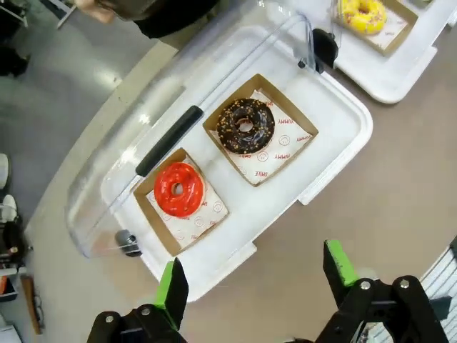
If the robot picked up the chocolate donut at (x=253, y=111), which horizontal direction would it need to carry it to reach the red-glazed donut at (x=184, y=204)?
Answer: left
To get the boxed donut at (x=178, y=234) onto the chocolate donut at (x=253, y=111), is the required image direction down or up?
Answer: up
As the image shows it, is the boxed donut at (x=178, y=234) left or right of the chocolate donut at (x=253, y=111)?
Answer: left
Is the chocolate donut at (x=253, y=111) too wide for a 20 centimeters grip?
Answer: Nope
